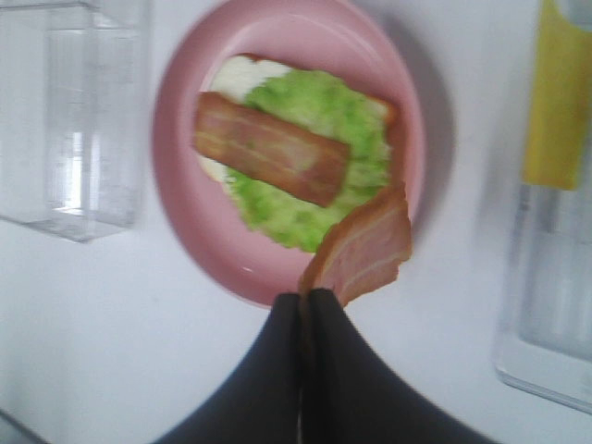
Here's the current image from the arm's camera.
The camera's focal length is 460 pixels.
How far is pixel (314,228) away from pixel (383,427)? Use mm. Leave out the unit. 227
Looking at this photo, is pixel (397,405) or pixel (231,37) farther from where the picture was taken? pixel (231,37)
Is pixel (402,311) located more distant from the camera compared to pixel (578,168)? yes
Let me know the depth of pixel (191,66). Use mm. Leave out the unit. 338
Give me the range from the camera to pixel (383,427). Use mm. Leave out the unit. 62
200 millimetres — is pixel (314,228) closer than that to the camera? no
